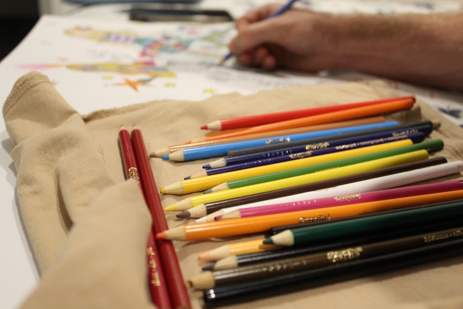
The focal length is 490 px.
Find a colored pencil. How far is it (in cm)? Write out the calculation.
Pixel: (306, 188)
Edges: (177, 216), (445, 160)
Size in the image = √((445 - 177)² + (216 - 160)²) = 274 px
Physical size ≈ 16.4 cm
Distance = focal length · physical size / size in the image = 490 · 16.4 / 274 = 29.3 cm
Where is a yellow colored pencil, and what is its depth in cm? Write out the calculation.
Pixel: (273, 168)
Edges: (160, 191), (410, 141)
Size in the image = √((410 - 160)² + (191 - 141)²) = 255 px
Physical size ≈ 16.0 cm
Distance = focal length · physical size / size in the image = 490 · 16.0 / 255 = 30.7 cm
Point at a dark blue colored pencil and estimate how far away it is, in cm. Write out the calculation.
Pixel: (314, 152)
Edges: (191, 176), (423, 134)
Size in the image = √((423 - 191)² + (176 - 134)²) = 236 px
Physical size ≈ 15.9 cm
Distance = focal length · physical size / size in the image = 490 · 15.9 / 236 = 33.0 cm
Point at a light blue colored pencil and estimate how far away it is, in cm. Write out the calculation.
Pixel: (264, 141)
Edges: (164, 158), (395, 121)
Size in the image = √((395 - 164)² + (158 - 121)²) = 234 px
Physical size ≈ 15.8 cm
Distance = focal length · physical size / size in the image = 490 · 15.8 / 234 = 33.1 cm
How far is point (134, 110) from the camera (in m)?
0.374
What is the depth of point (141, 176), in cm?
30.5
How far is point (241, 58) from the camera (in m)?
0.511
